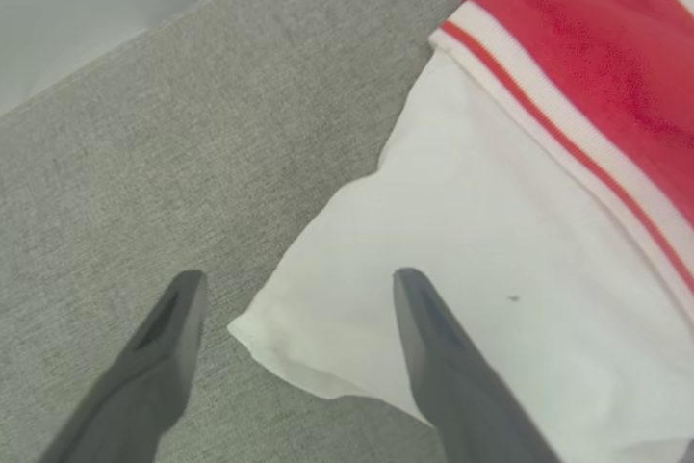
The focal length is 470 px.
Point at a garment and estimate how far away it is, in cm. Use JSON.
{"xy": [686, 191], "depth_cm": 13.9}
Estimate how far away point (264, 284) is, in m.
0.158
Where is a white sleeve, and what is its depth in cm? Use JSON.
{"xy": [472, 213], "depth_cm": 15.2}
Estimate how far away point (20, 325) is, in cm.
16.7
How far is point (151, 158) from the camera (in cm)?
17.7
